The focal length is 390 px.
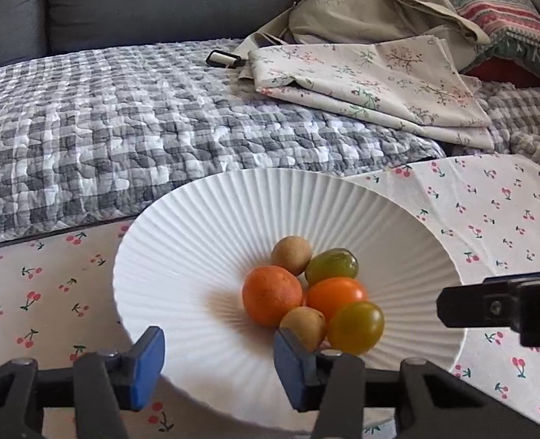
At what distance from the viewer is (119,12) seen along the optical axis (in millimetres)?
656

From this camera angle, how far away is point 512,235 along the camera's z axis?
330mm

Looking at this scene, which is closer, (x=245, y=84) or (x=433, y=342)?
(x=433, y=342)

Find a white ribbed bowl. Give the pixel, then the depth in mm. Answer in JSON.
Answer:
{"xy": [204, 227], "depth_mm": 271}

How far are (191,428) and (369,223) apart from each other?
0.19m

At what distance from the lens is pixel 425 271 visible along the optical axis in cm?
24.8

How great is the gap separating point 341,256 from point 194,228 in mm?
102

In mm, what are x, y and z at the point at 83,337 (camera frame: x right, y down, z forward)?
(-119, 76, 221)

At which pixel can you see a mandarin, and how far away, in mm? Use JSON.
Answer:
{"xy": [273, 296], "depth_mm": 219}

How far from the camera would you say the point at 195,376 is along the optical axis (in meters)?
0.17

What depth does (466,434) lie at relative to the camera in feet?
0.20

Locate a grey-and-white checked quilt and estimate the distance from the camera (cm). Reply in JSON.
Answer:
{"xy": [66, 145], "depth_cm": 31.5}

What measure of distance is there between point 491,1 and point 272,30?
1.429 feet

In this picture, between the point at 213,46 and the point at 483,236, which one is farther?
the point at 213,46

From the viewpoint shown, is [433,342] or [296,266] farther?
[296,266]

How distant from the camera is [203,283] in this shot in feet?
0.79

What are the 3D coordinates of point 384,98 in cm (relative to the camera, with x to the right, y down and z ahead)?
(13.7, -14.2, 43.0)

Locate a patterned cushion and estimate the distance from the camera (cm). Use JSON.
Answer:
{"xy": [494, 8], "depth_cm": 52.3}

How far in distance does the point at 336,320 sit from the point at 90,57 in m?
0.65

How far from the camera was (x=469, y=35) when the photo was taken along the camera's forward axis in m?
0.52

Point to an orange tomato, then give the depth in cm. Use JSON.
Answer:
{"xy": [338, 296], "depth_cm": 22.3}

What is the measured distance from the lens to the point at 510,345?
0.763 feet
